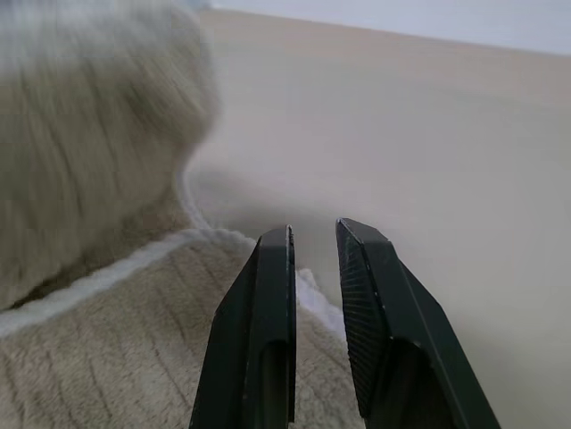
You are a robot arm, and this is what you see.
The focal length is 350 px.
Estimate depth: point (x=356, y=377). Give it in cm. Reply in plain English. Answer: The z-distance from the camera to point (x=356, y=377) is 7.3 cm.
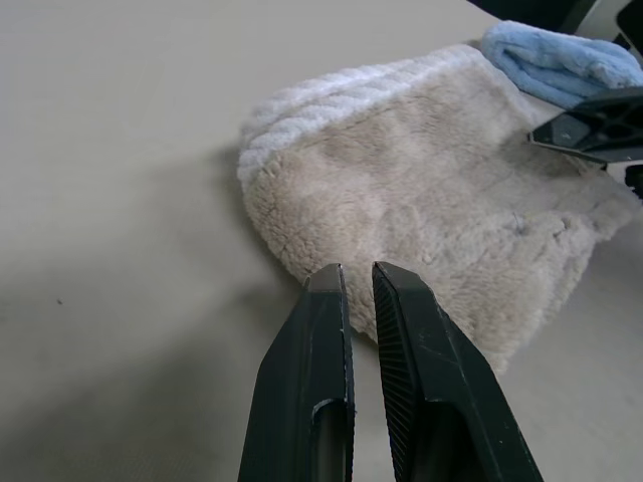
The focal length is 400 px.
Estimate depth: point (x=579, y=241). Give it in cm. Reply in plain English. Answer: The z-distance from the camera to point (x=579, y=241) is 14.7 cm.
